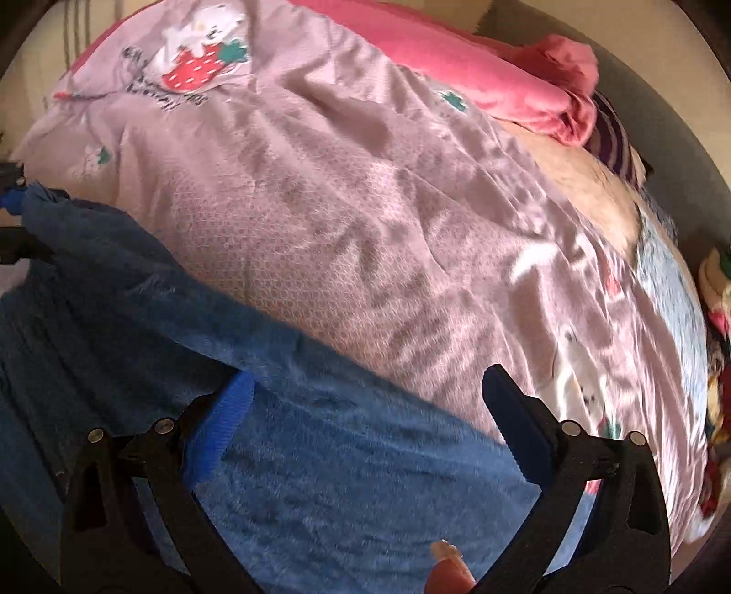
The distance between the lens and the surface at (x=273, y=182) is 6.5 in.
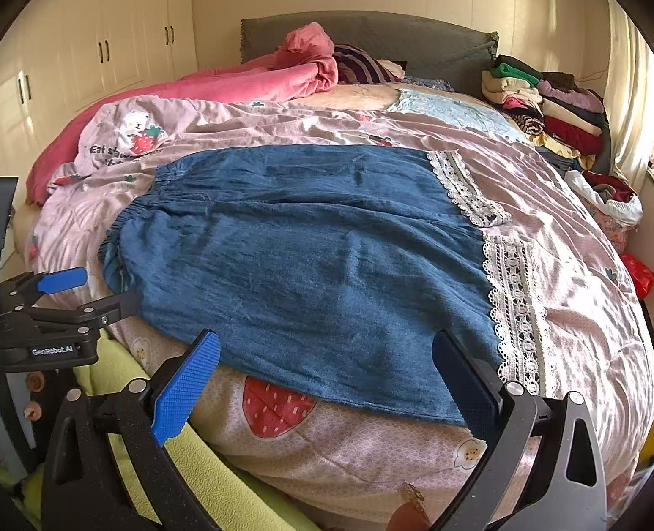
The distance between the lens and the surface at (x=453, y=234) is 9.8 in.
